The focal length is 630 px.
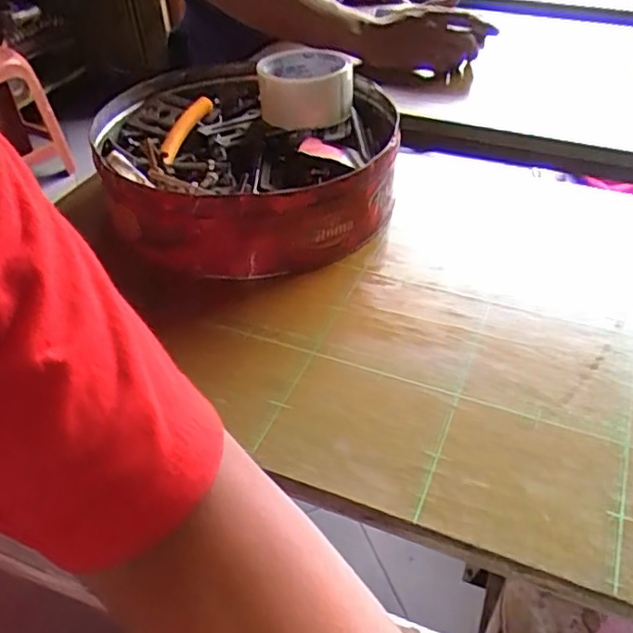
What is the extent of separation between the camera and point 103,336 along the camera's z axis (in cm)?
22.4

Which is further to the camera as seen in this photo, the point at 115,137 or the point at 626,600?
the point at 115,137

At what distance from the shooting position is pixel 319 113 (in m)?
0.575

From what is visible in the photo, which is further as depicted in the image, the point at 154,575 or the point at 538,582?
the point at 538,582

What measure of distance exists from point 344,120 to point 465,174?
0.206 meters

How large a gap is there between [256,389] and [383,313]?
0.377 ft

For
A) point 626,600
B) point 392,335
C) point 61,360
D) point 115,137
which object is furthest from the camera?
point 115,137

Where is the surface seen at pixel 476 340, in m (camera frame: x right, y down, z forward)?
(0.112, 0.017, 0.441)

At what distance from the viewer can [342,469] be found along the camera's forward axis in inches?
14.44

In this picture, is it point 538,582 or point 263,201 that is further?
point 263,201

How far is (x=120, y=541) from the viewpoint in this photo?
22.4cm

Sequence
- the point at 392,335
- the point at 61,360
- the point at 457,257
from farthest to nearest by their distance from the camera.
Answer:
1. the point at 457,257
2. the point at 392,335
3. the point at 61,360

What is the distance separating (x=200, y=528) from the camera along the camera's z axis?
227 millimetres

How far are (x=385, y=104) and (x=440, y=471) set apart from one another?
344 mm

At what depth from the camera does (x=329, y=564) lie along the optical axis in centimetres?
24.0

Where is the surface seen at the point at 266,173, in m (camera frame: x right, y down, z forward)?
(-0.043, -0.124, 0.547)

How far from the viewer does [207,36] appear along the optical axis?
0.838 m

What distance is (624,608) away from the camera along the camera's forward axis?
1.017ft

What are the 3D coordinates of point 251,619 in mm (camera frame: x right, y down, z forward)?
(-22, 103, 214)

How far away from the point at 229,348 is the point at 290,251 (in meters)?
0.101

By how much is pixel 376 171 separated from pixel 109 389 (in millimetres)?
320

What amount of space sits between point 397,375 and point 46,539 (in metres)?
0.250

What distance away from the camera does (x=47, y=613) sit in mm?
309
